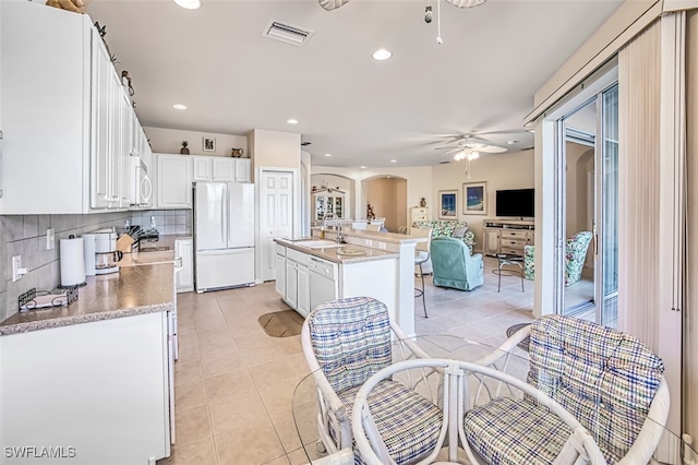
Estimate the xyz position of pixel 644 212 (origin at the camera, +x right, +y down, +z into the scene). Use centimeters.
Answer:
(174, -12, 190)

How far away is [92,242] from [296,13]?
219cm

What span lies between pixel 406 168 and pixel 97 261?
9.46m

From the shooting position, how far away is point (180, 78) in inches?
131

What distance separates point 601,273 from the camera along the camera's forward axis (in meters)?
2.89

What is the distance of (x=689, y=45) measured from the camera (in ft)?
5.48

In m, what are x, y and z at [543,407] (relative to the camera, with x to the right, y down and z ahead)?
(0.84, 0.76, 1.39)

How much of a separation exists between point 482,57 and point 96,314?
133 inches

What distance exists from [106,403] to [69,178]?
1040 mm

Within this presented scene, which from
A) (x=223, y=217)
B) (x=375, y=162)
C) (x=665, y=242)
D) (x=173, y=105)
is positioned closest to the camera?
(x=665, y=242)

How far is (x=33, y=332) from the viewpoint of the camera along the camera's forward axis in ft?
4.47

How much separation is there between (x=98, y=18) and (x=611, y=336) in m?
3.56

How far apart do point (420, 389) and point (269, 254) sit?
433cm

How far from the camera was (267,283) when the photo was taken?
220 inches

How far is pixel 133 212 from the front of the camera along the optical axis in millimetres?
5262

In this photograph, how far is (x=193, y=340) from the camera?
329 centimetres

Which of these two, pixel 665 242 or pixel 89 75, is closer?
pixel 89 75

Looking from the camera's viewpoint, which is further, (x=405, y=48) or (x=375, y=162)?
(x=375, y=162)

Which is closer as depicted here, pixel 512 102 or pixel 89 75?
pixel 89 75

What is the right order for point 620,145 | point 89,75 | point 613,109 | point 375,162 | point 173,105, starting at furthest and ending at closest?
point 375,162
point 173,105
point 613,109
point 620,145
point 89,75

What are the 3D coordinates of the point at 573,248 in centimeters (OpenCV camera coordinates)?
(321, 23, 461)

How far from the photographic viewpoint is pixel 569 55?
2852mm

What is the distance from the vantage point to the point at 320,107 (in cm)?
435
